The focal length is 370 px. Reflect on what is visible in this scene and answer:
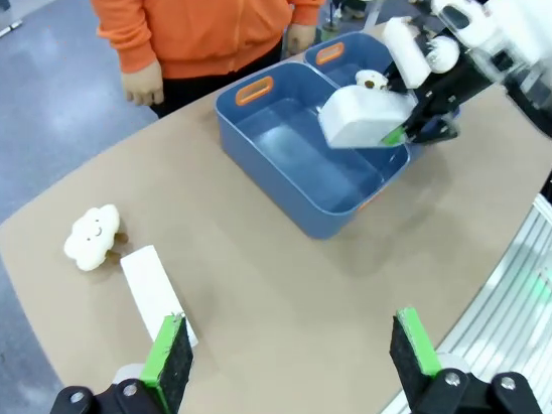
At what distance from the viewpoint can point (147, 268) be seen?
1.411 ft

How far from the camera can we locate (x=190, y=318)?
474 millimetres

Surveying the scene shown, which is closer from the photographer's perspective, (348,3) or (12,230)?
(12,230)

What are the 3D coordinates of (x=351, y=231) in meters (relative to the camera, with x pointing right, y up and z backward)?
(0.119, -0.038, -0.570)

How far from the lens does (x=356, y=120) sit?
417 mm

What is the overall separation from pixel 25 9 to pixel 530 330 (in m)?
3.892

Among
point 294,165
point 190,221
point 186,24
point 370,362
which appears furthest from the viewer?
point 186,24

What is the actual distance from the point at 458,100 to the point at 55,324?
0.616 m

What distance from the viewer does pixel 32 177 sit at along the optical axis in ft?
5.150

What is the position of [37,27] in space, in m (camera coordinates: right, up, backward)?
(-1.896, 1.437, -2.211)

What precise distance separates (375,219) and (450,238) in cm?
14.5

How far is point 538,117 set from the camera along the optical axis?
35.4cm

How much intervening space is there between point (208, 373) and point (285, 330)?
12.1cm

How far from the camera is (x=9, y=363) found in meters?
1.132

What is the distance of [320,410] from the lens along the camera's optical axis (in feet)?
1.410

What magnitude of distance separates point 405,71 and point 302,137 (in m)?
0.312

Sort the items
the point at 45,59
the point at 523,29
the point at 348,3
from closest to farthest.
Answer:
1. the point at 523,29
2. the point at 45,59
3. the point at 348,3

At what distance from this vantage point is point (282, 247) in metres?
0.543

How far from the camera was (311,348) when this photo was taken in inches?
18.61

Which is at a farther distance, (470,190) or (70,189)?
(470,190)

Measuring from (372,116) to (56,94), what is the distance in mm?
2107

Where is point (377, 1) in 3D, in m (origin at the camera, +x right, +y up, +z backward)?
(0.386, 0.810, -1.239)

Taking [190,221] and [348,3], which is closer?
[190,221]
